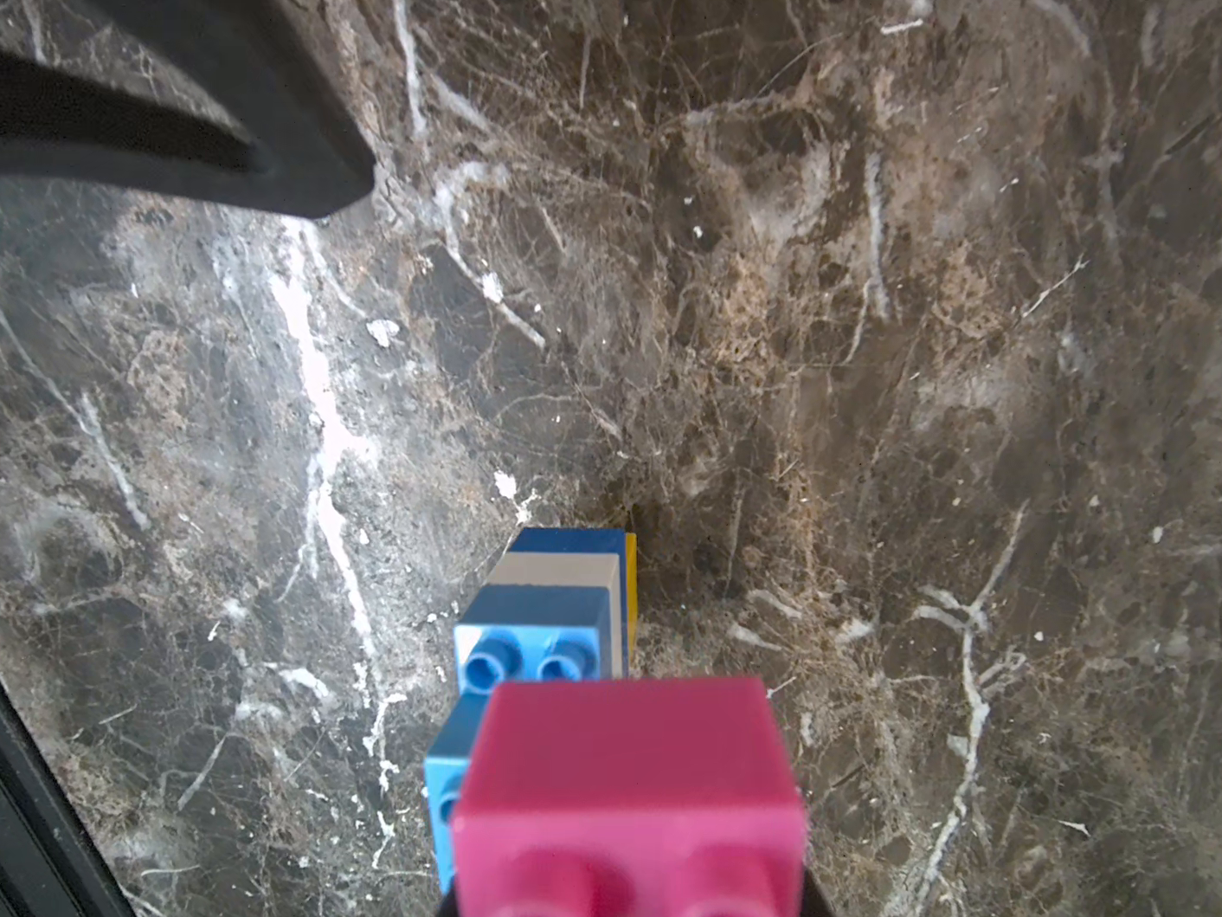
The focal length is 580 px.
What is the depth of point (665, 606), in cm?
23.0
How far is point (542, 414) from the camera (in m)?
0.207
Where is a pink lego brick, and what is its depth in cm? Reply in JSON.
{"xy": [631, 825], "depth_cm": 5.9}
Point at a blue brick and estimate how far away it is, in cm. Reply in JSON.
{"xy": [527, 630], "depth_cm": 12.4}
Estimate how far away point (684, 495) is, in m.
0.217
